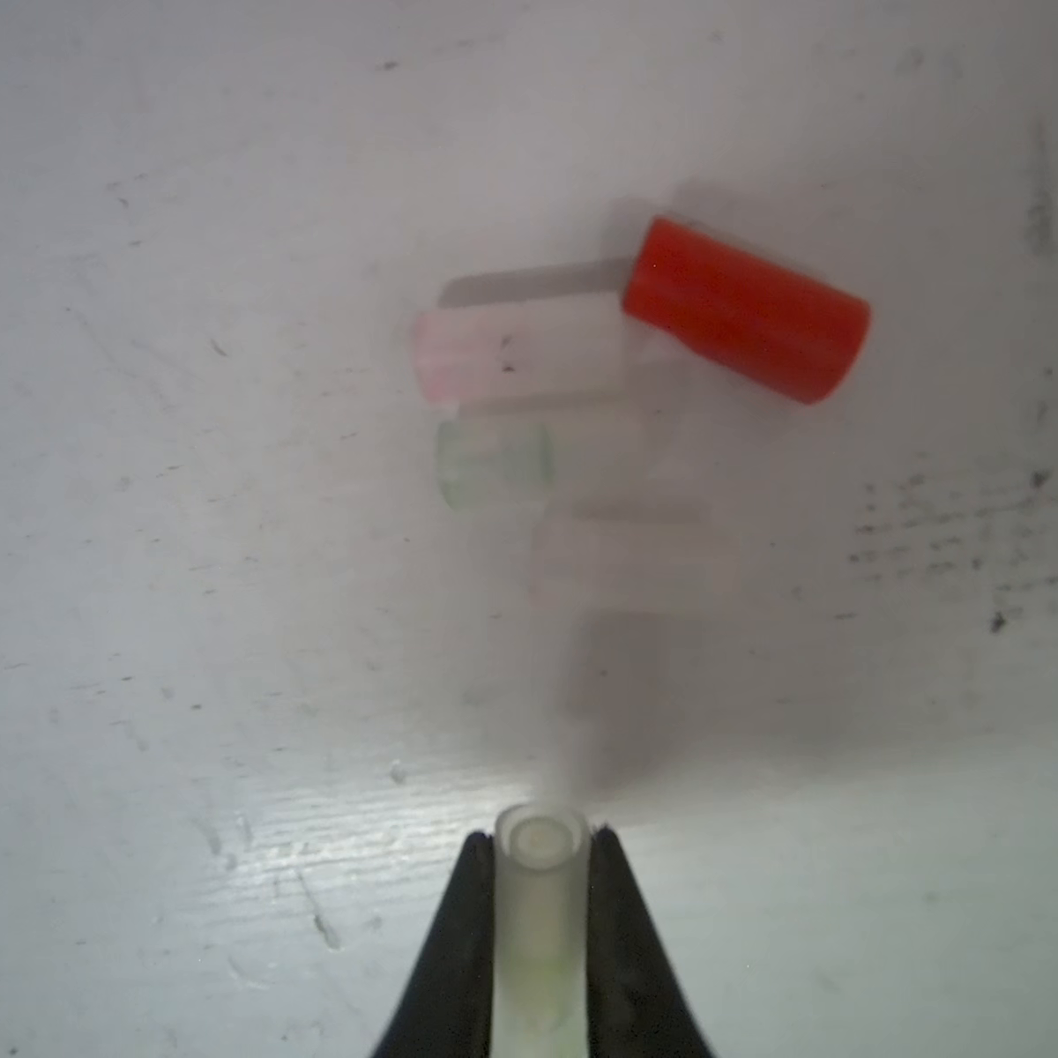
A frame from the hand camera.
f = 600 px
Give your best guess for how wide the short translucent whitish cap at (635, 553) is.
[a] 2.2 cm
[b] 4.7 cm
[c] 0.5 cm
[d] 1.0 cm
a
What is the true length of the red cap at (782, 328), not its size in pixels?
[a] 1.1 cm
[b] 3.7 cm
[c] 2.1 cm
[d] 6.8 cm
b
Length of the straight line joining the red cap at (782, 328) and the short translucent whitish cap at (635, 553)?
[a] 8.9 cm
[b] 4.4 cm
b
